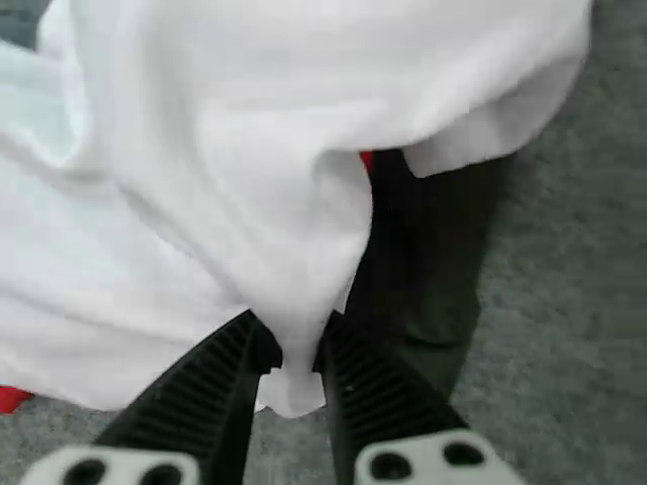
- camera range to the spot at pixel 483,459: 74 mm.
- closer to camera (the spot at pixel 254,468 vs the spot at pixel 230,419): The spot at pixel 230,419.
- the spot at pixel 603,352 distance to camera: 218 mm.
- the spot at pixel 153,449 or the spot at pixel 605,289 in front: The spot at pixel 153,449.
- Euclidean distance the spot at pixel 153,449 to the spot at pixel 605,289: 210 mm.
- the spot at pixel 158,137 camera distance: 145 mm.
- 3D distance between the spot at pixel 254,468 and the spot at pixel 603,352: 181 mm.
